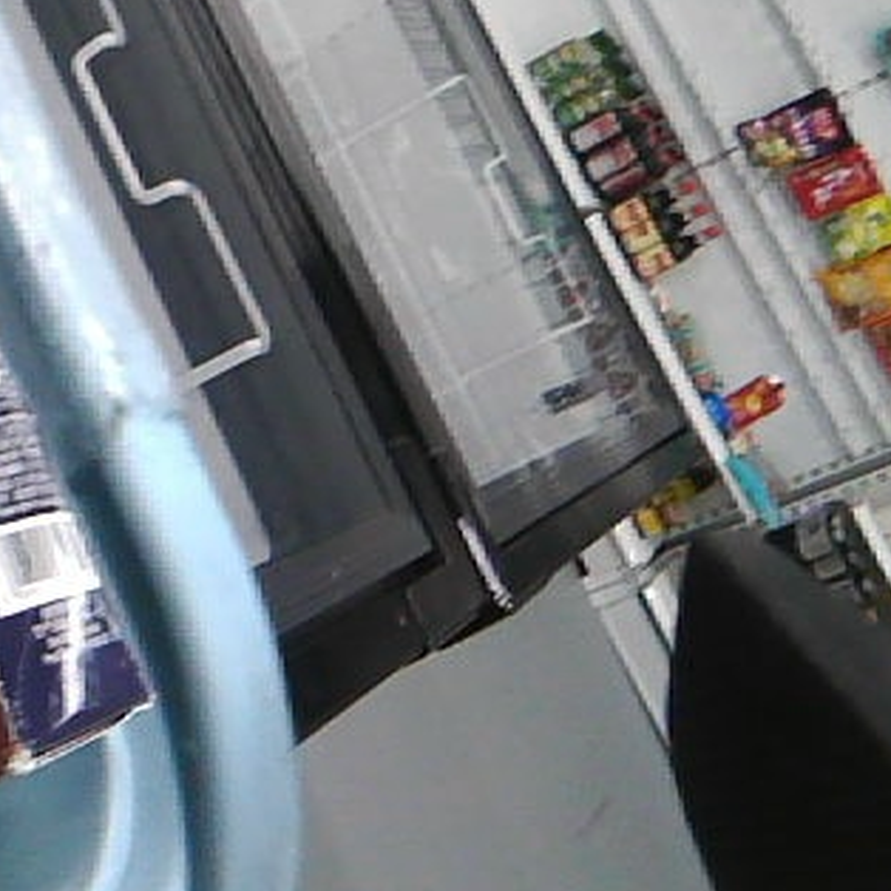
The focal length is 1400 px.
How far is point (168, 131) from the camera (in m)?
0.870
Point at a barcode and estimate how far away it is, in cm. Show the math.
Location: (32, 563)
Endpoints: (23, 519), (44, 602)
Size in the image = √((44 − 23)² + (602 − 519)²) = 86 px
Real size ≈ 1.6 cm
Depth = focal length × real size ÷ size in the image = 1400 × 1.6 ÷ 86 = 26.0 cm
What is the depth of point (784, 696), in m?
0.100
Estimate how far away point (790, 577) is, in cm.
10.7
